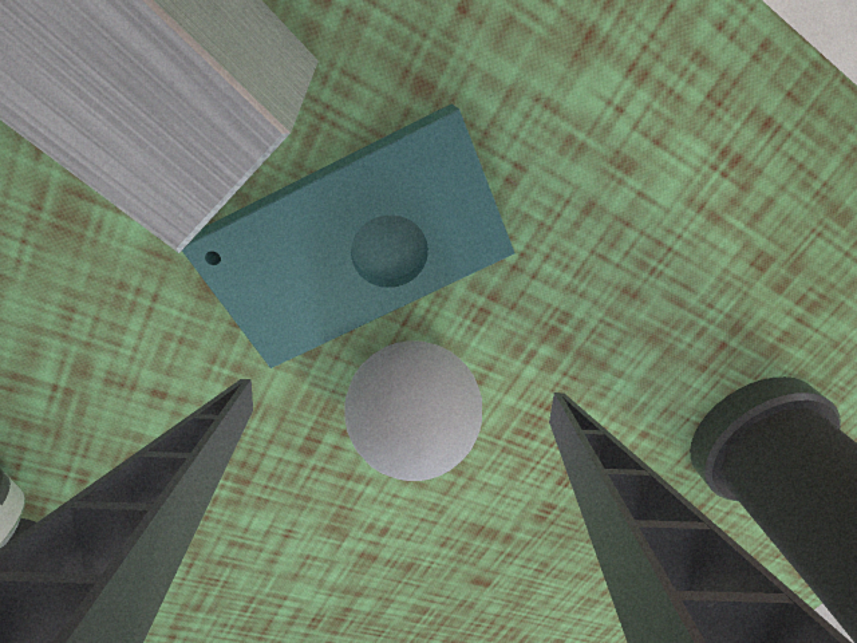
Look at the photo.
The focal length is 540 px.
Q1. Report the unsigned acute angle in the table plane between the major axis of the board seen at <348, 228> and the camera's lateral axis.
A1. 24 degrees

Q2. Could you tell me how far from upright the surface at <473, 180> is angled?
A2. 90 degrees

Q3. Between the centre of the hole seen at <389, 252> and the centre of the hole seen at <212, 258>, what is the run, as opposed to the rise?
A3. 7.5 cm

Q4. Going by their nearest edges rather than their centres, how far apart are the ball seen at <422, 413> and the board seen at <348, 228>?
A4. 1.4 cm

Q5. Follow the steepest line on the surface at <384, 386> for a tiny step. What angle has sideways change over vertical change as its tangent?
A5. 26 degrees

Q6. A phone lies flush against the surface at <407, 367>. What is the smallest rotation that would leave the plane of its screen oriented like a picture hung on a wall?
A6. 17 degrees

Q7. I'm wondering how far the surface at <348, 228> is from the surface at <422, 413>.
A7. 8.5 cm

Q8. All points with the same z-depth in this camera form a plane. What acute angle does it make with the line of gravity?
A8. 60 degrees

